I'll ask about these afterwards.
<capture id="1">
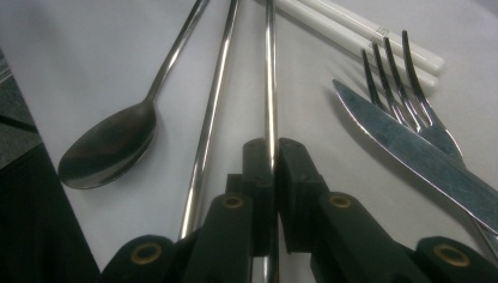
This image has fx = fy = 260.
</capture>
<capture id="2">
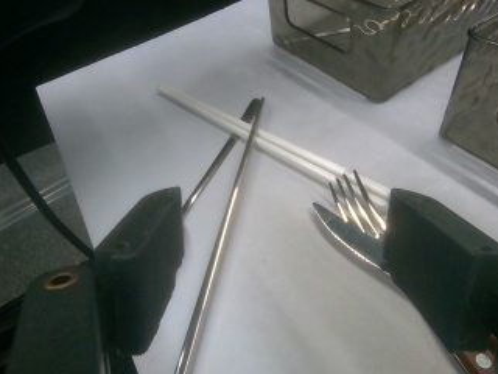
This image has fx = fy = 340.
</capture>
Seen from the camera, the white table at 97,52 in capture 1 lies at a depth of 149 mm.
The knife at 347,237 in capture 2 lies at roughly 196 mm from the camera.
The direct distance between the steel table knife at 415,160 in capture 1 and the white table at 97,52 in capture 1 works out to 171 mm.
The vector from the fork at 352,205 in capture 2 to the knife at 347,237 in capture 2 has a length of 29 mm.
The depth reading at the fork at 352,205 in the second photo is 217 mm.
